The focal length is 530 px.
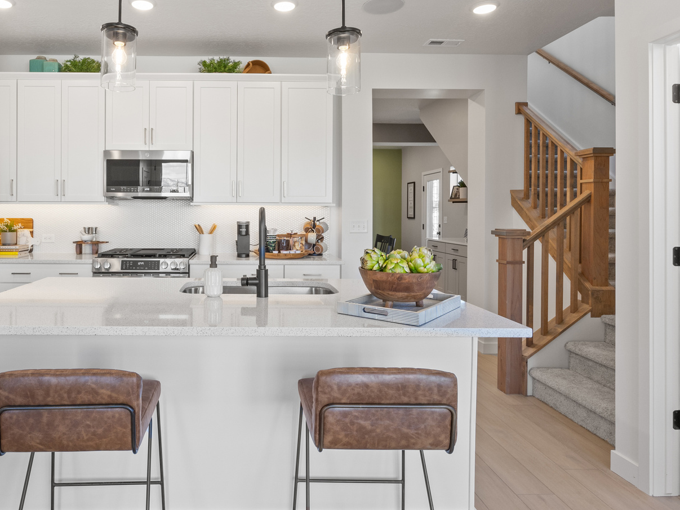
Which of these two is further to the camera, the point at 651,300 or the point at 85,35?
the point at 85,35

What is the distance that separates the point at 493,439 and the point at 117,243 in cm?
338

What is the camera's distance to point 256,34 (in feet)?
13.6

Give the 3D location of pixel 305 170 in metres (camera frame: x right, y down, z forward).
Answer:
(-0.32, -0.73, 4.54)

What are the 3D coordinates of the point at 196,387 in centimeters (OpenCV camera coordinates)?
(-56, 51, 201)

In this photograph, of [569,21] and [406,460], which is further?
[569,21]

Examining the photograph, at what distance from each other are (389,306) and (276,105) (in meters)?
2.98

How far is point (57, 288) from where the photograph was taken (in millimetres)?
2407

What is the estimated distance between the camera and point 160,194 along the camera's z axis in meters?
4.26

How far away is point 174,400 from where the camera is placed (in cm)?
199

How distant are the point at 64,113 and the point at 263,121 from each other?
5.50 ft

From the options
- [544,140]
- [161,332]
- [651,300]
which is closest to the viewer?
[161,332]

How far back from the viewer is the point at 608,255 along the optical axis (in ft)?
14.0

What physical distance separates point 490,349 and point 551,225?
1.56m

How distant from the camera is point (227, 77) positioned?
4353 millimetres

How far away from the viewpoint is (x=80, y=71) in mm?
4167

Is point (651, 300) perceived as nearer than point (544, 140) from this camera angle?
Yes

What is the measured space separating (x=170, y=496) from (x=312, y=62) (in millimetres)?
3873

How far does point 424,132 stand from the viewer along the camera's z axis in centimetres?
885

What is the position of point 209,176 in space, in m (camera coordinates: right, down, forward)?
(-1.12, -0.67, 4.41)

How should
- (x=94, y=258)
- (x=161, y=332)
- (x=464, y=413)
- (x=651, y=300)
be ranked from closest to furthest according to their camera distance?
(x=161, y=332) → (x=464, y=413) → (x=651, y=300) → (x=94, y=258)

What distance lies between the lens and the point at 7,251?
13.6 feet

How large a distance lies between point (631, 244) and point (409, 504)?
1.60 metres
